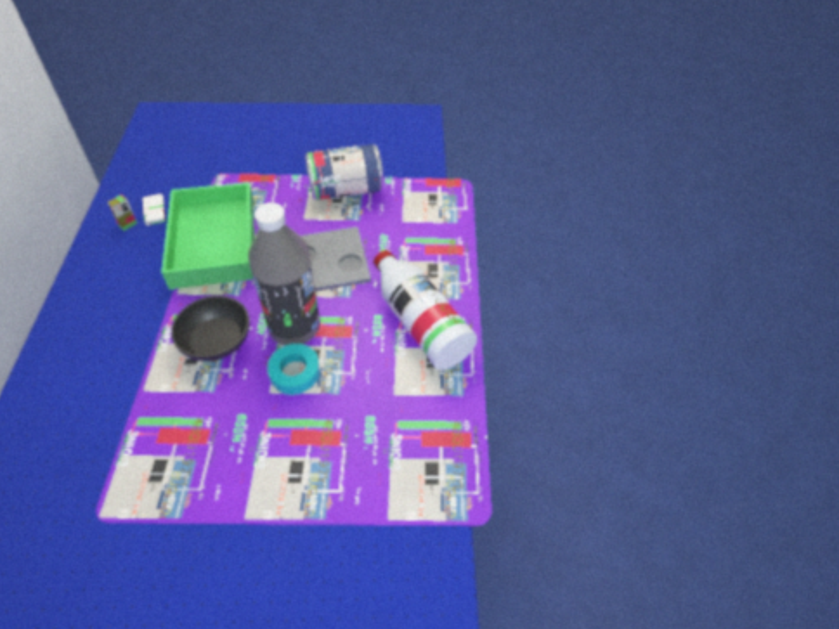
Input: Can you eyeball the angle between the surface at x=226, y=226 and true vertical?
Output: 90 degrees
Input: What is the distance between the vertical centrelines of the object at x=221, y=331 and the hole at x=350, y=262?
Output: 0.208 m
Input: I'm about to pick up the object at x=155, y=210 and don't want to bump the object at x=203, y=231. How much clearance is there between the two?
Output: 0.016 m
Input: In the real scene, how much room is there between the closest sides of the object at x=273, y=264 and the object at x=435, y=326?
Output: 0.084 m
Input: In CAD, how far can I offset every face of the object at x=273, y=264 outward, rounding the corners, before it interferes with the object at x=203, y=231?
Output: 0.067 m
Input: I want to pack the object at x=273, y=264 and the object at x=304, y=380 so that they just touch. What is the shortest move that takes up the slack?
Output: 0.010 m
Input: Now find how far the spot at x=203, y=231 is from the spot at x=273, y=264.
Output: 0.291 m
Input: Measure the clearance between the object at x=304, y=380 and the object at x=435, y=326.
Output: 0.113 m
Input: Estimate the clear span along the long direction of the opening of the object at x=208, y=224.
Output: 0.159 m
